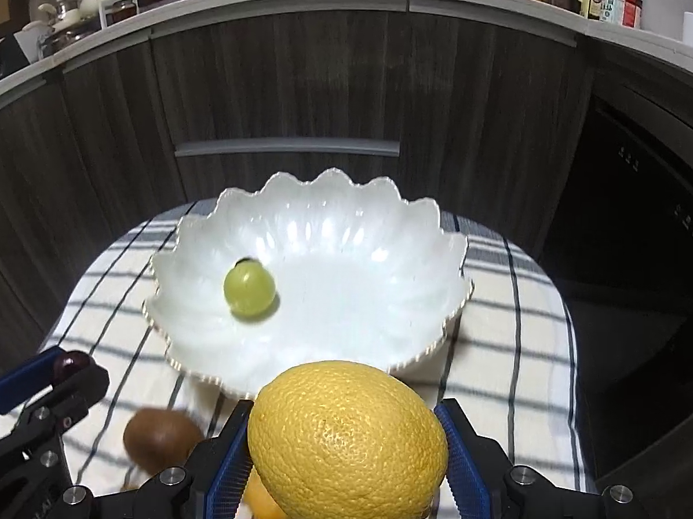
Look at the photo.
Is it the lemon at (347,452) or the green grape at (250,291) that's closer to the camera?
The lemon

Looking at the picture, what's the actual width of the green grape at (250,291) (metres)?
About 0.047 m

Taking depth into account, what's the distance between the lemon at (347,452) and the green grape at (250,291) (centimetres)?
About 25.0 cm

